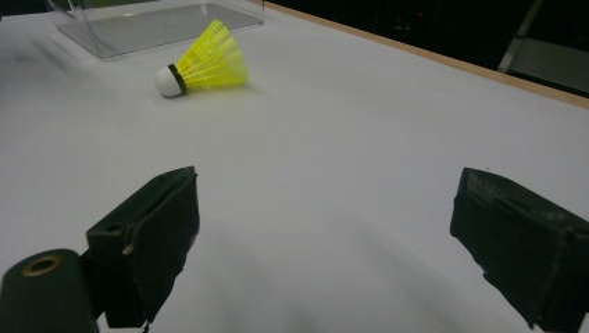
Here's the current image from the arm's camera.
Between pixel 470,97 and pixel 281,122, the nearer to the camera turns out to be pixel 281,122.
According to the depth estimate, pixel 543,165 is 24 centimeters from the camera.
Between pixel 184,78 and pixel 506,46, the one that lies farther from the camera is pixel 506,46.
